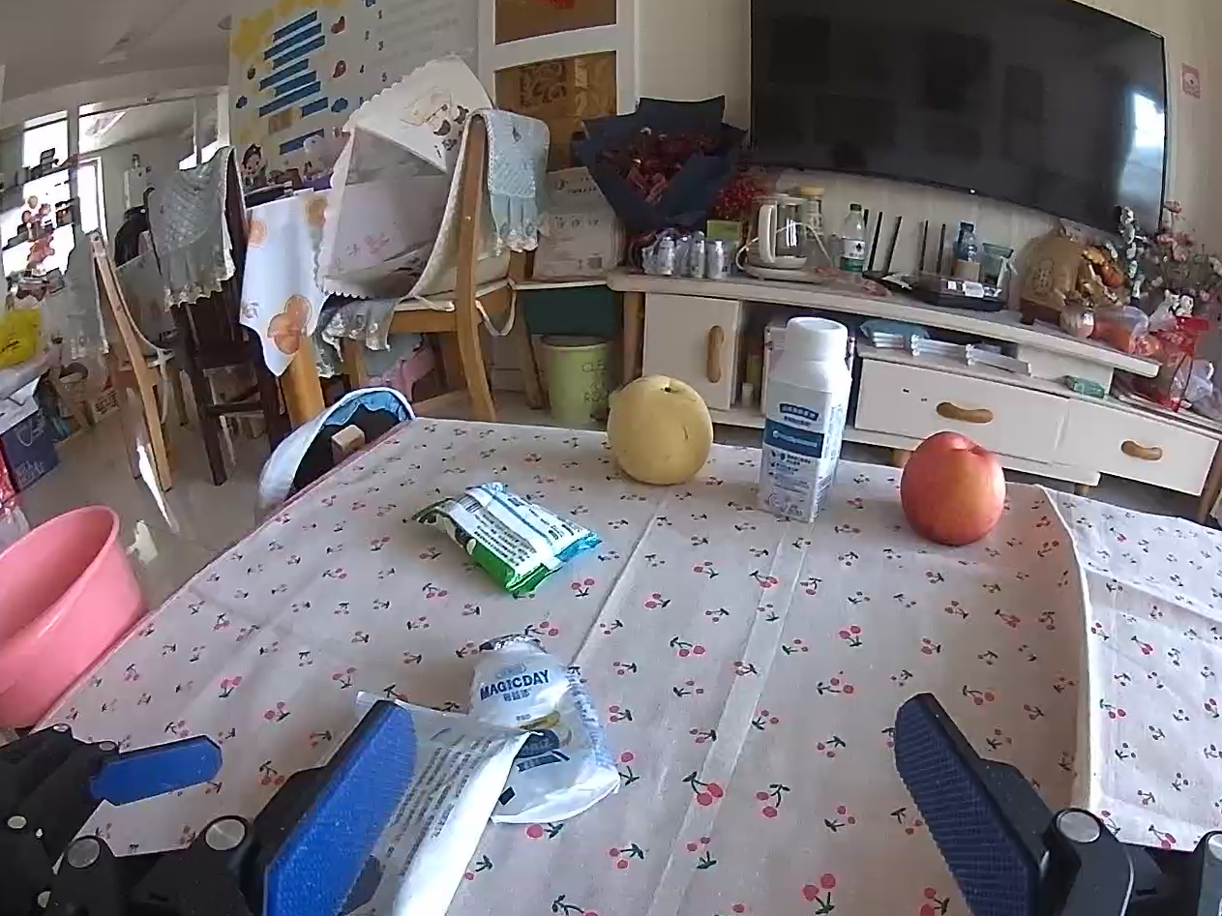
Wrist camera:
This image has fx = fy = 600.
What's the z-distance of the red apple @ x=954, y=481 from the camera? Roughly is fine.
roughly 36cm
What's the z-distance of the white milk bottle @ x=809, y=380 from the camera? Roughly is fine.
roughly 36cm
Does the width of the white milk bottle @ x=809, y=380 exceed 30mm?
yes
